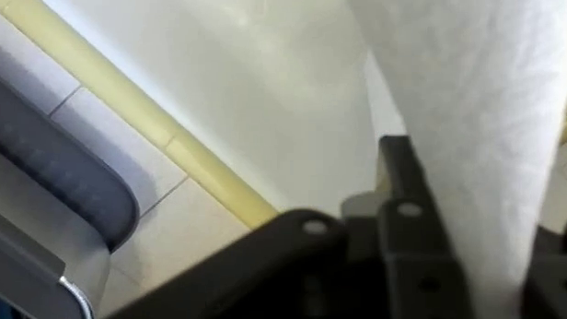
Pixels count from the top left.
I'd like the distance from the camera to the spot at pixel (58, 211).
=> 46.1 cm.
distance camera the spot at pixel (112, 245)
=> 49.9 cm.
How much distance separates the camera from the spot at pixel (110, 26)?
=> 49.6 cm.
